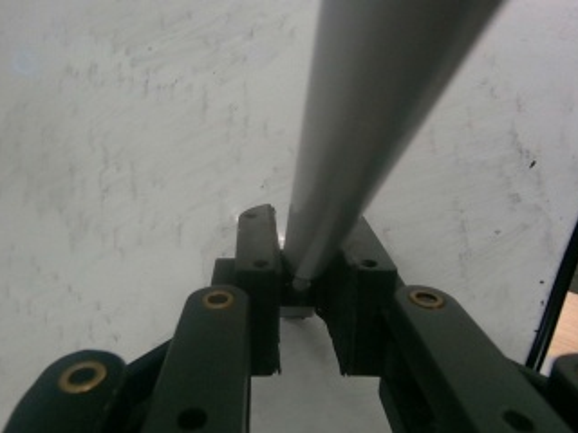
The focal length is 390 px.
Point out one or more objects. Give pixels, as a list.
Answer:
- slim grey stick (372, 118)

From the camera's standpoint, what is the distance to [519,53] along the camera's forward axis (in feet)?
0.404

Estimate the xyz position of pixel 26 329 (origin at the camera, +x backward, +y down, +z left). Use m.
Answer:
(-0.159, 0.048, 0.112)

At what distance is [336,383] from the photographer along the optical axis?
111 mm

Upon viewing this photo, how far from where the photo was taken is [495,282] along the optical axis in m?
0.106

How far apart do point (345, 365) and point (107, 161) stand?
0.144 m

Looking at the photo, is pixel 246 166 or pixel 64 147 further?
pixel 64 147

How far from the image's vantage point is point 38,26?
0.772 ft

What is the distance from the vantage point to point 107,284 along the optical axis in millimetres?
151

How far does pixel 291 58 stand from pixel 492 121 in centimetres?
7.6

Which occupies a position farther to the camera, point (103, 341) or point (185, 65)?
point (185, 65)

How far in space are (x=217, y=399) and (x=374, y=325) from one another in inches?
1.48

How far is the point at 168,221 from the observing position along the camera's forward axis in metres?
0.150

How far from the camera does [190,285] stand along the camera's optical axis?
138 mm

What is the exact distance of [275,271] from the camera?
77 millimetres

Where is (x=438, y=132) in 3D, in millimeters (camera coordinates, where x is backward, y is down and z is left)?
(-124, -26, -46)

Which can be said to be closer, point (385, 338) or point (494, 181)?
point (385, 338)

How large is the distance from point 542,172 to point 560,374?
0.227 ft
